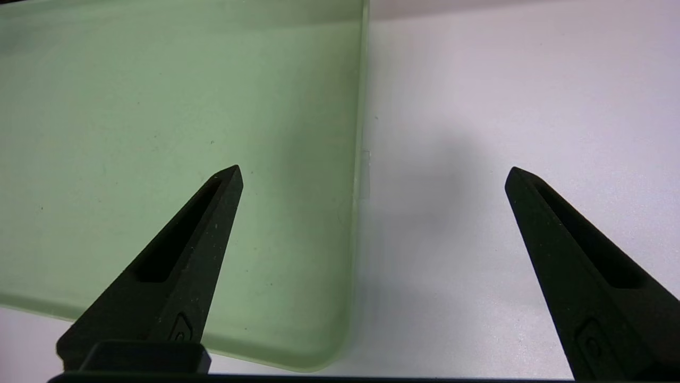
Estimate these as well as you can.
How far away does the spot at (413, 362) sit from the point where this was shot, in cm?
20.9 cm

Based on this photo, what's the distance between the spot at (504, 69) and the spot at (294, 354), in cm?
22.4 cm

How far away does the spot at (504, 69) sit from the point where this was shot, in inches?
8.2 in

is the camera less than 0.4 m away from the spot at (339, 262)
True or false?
true

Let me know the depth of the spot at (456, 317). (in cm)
20.4 cm

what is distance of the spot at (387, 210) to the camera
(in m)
0.219 m

